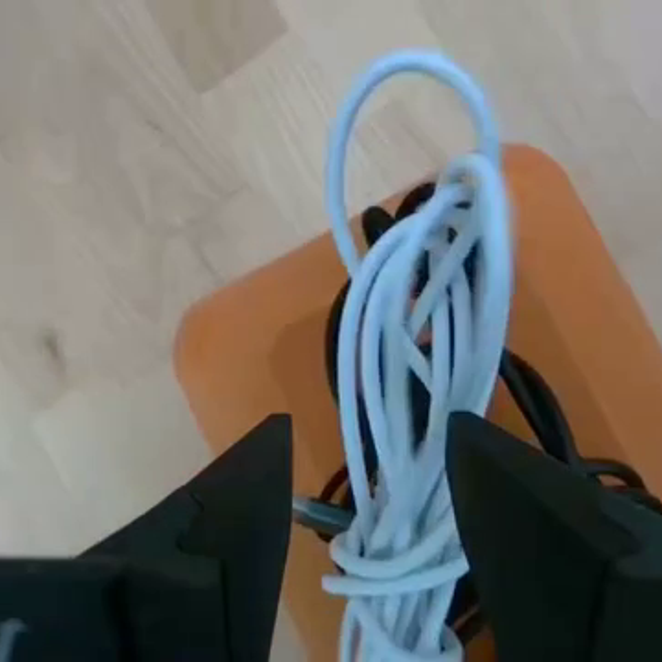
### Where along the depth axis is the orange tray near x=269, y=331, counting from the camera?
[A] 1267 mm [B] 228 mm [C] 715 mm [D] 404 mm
B

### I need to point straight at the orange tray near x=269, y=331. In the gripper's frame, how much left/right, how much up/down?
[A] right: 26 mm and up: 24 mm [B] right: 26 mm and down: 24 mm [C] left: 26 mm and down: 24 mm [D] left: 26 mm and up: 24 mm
C

